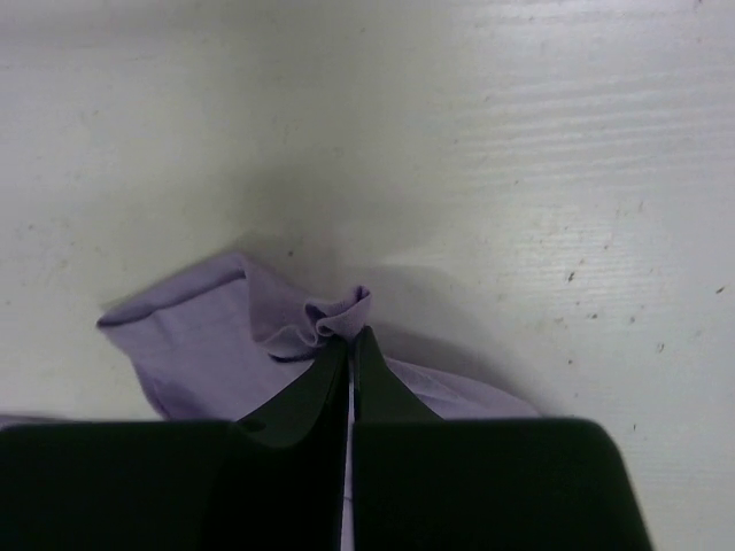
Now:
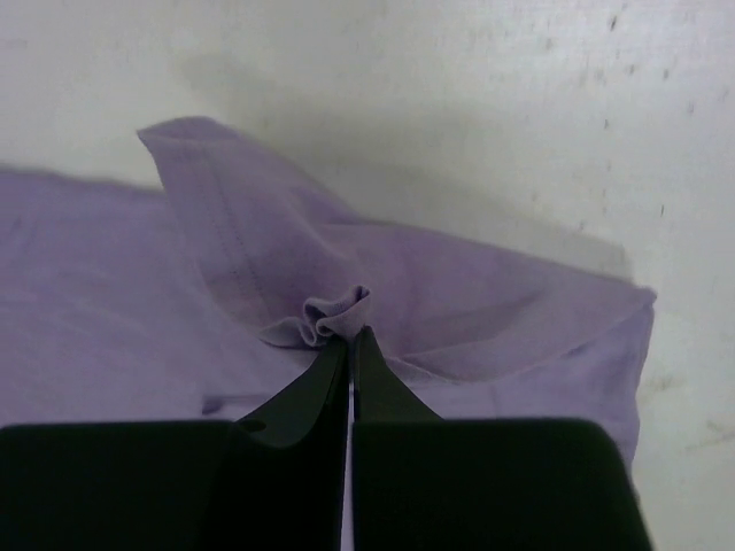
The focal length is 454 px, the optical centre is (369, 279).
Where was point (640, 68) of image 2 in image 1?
[604, 311]
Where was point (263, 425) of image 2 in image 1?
on the gripper
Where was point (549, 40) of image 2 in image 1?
[499, 290]
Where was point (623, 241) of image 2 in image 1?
hidden
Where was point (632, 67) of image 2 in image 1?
[595, 310]
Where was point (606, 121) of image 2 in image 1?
[570, 356]
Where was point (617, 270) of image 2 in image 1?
hidden
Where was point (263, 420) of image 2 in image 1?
on the gripper
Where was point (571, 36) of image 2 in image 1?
[524, 285]
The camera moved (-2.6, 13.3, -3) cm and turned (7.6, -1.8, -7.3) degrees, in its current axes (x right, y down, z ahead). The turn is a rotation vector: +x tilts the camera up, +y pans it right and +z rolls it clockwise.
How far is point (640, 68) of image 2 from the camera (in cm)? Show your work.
Match in image 1: (604, 311)
Lens distortion: small
With the camera's turn undone = (604, 311) rotated by (-7.6, 1.8, 7.3) degrees = (618, 405)
Shift in y = 405 − 68 = 337 px
Pixels from centre = 405 − 279 = 126 px
Depth = (focal length × move down − pixels from centre × move ahead) ÷ shift = (454 × 13.3 − 126 × (-3)) ÷ 337 = (6038.2 − (-378)) ÷ 337 = 6416.2 ÷ 337 = 19.0 cm
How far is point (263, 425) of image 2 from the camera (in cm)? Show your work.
Match in image 1: it moves with the camera, so can't triangulate
Depth by eye ≈ 7.4 cm
